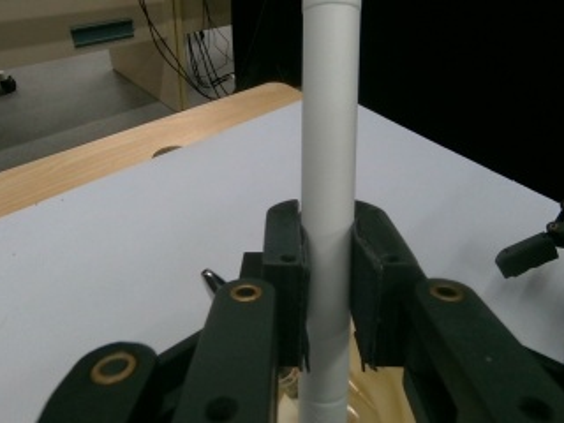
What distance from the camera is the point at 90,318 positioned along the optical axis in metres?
0.26

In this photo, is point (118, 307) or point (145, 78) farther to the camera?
point (145, 78)

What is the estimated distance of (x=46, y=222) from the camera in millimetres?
319

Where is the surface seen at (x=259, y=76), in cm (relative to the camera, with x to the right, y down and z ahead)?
(-7.7, -47.2, 133.9)

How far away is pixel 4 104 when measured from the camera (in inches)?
60.43

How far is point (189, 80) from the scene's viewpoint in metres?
1.57

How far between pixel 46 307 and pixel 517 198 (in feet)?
1.46

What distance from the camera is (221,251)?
31.3cm

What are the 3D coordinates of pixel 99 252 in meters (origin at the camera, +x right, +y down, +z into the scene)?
(-0.144, 0.033, 0.301)

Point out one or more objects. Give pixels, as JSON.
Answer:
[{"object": "clamped white tube", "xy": [330, 177]}]

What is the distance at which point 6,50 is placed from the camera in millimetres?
1202

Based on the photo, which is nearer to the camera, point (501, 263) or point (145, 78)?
point (501, 263)

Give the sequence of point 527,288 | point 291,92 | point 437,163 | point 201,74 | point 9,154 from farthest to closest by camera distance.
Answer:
point 201,74 > point 9,154 > point 291,92 > point 437,163 > point 527,288

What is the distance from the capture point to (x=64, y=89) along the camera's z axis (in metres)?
1.68

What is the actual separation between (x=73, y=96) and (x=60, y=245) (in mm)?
1609

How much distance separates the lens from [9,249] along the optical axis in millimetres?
295

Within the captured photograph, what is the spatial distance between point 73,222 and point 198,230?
0.10m

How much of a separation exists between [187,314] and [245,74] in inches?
48.99
